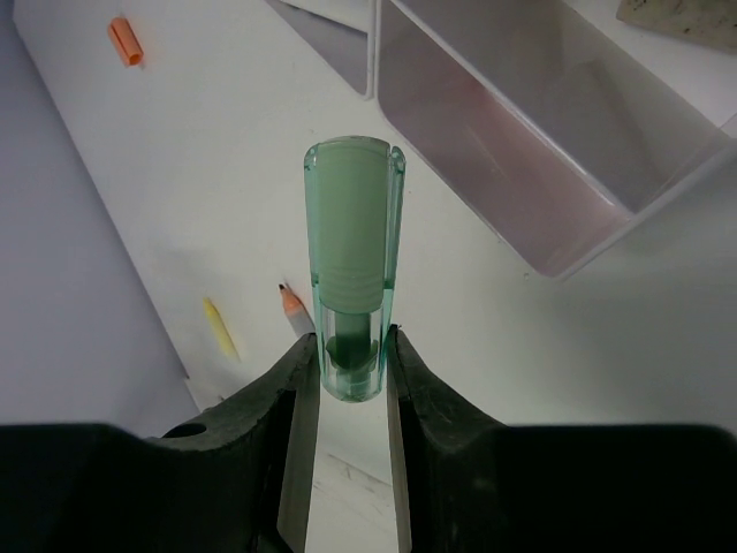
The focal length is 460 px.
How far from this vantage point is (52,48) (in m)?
0.664

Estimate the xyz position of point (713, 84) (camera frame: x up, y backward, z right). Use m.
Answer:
(0.067, -0.154, 0.117)

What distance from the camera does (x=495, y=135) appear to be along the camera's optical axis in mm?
205

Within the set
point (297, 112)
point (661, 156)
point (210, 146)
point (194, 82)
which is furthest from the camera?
point (210, 146)

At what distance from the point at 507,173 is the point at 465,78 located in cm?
5.2

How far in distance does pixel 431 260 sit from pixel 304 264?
0.496 feet

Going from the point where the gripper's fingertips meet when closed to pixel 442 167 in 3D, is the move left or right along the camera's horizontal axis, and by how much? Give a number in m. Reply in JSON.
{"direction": "right", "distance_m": 0.032}

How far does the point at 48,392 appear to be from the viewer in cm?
78.6

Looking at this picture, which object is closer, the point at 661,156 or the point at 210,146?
the point at 661,156

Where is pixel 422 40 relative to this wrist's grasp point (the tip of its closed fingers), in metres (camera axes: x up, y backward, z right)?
(0.102, -0.008, 0.023)

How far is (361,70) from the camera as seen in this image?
18.5 cm

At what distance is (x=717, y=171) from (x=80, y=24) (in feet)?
2.198

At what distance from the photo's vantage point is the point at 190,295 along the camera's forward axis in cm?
69.0

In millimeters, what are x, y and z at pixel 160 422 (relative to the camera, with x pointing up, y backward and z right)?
(-287, -910, -423)

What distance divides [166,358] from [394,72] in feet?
2.934

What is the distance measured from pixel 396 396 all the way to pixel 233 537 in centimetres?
4.1

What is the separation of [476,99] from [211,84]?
27.5 cm

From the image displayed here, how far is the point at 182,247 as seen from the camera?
0.622 meters

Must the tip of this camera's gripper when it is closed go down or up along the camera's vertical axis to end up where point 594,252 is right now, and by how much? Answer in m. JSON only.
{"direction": "up", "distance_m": 0.027}

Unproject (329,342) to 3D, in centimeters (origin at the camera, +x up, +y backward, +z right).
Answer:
(-2.0, -14.6, -1.3)

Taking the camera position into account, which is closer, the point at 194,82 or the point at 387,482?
the point at 194,82

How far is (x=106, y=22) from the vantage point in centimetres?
49.0

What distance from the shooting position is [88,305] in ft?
2.695

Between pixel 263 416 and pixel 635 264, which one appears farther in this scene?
pixel 635 264

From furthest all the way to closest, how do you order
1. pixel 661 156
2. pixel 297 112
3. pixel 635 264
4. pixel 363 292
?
1. pixel 297 112
2. pixel 635 264
3. pixel 661 156
4. pixel 363 292

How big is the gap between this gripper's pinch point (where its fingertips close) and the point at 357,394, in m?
0.019

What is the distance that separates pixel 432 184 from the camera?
265 mm
